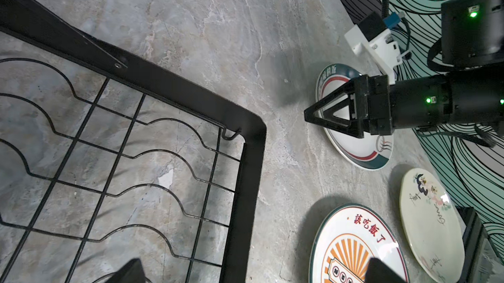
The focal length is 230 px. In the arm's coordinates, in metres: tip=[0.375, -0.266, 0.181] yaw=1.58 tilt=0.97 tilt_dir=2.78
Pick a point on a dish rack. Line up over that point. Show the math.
Dish rack: pixel (75, 161)
Where the gripper would land: (179, 251)
Error right in the picture ≈ -0.101 m
Error up in the picture ≈ 0.072 m
Picture right, in the arm's axes = (cos(yaw), sin(yaw)) = (cos(1.58), sin(1.58)) = (-0.009, 1.000)
Picture up, in the arm's axes = (-sin(yaw), cos(yaw)) = (-1.000, -0.009)
Move = error right · picture right + error up · picture up = -0.101 · (-0.009, 1.000) + 0.072 · (-1.000, -0.009) = (-0.071, -0.102) m
Target = tip + move = (0.375, -0.266) + (-0.071, -0.102) = (0.304, -0.368) m
Distance to move = √((-0.071)² + (-0.102)²) = 0.124 m
Lined up to begin with (within 0.02 m)? 0.124 ≥ 0.02, so no
